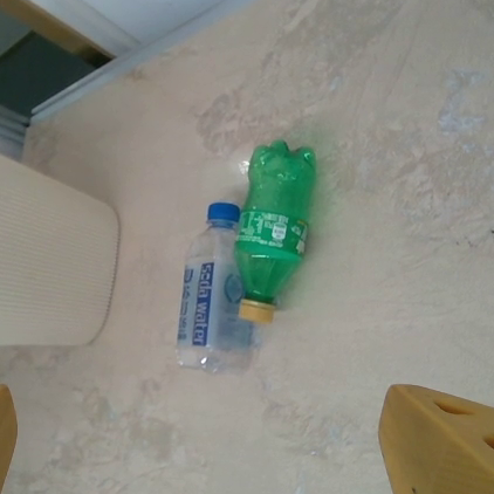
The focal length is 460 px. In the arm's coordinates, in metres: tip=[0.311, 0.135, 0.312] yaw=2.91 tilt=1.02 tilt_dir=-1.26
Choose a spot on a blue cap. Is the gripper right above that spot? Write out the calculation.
Blue cap: pixel (218, 212)
Spot straight below the gripper: (489, 407)
Error right in the image ≈ -0.192 m
Error up in the image ≈ 0.181 m
Image right, in the arm's axes = (cos(yaw), sin(yaw)) = (cos(2.91), sin(2.91)) = (-0.973, 0.230)
Image up, in the arm's axes = (-sin(yaw), cos(yaw)) = (-0.230, -0.973)
Move = error right * image right + error up * image up = -0.192 * (-0.973, 0.230) + 0.181 * (-0.230, -0.973) = (0.145, -0.220) m
Target = tip + move = (0.311, 0.135) + (0.145, -0.220) = (0.456, -0.085) m
Distance to move = sqrt(0.145^2 + (-0.220)^2) = 0.263 m
Lined up (within 0.02 m)? 0.263 >= 0.02, so no
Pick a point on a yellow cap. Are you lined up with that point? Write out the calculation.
Yellow cap: pixel (255, 311)
Spot straight below the gripper: (489, 407)
Error right in the image ≈ -0.155 m
Error up in the image ≈ 0.078 m
Image right, in the arm's axes = (cos(yaw), sin(yaw)) = (cos(2.91), sin(2.91)) = (-0.973, 0.230)
Image up, in the arm's axes = (-sin(yaw), cos(yaw)) = (-0.230, -0.973)
Move = error right * image right + error up * image up = -0.155 * (-0.973, 0.230) + 0.078 * (-0.230, -0.973) = (0.133, -0.112) m
Target = tip + move = (0.311, 0.135) + (0.133, -0.112) = (0.444, 0.023) m
Distance to move = sqrt(0.133^2 + (-0.112)^2) = 0.174 m
Lined up (within 0.02 m)? 0.174 >= 0.02, so no
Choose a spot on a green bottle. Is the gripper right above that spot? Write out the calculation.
Green bottle: pixel (273, 230)
Spot straight below the gripper: (489, 407)
Error right in the image ≈ -0.123 m
Error up in the image ≈ 0.141 m
Image right, in the arm's axes = (cos(yaw), sin(yaw)) = (cos(2.91), sin(2.91)) = (-0.973, 0.230)
Image up, in the arm's axes = (-sin(yaw), cos(yaw)) = (-0.230, -0.973)
Move = error right * image right + error up * image up = -0.123 * (-0.973, 0.230) + 0.141 * (-0.230, -0.973) = (0.087, -0.165) m
Target = tip + move = (0.311, 0.135) + (0.087, -0.165) = (0.398, -0.030) m
Distance to move = sqrt(0.087^2 + (-0.165)^2) = 0.187 m
Lined up (within 0.02 m)? 0.187 >= 0.02, so no
